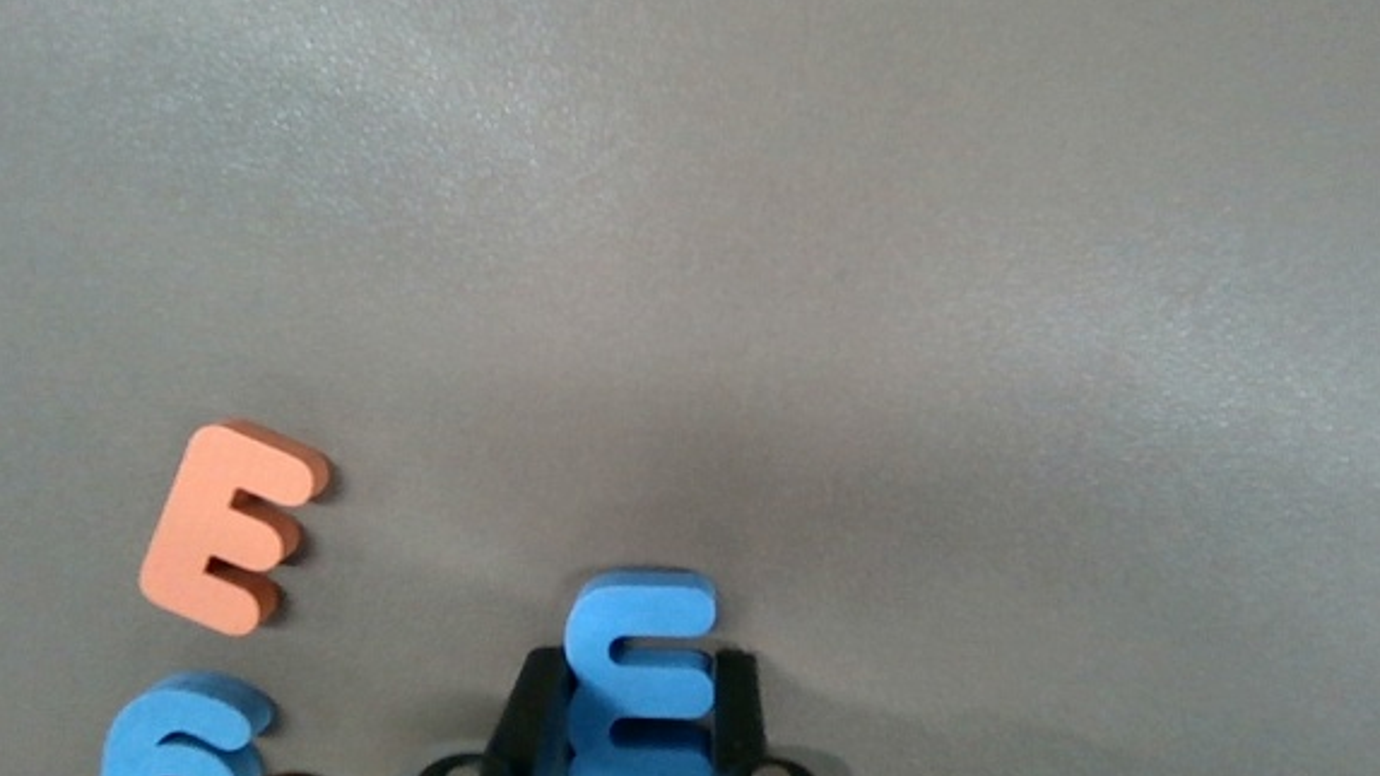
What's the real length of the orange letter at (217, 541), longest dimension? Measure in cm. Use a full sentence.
From one end to the other, the orange letter at (217, 541) is roughly 3.3 centimeters.
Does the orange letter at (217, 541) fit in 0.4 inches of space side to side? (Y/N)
N.
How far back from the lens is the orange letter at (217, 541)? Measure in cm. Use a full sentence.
Seen from the camera, the orange letter at (217, 541) lies at a depth of 14.9 centimeters.
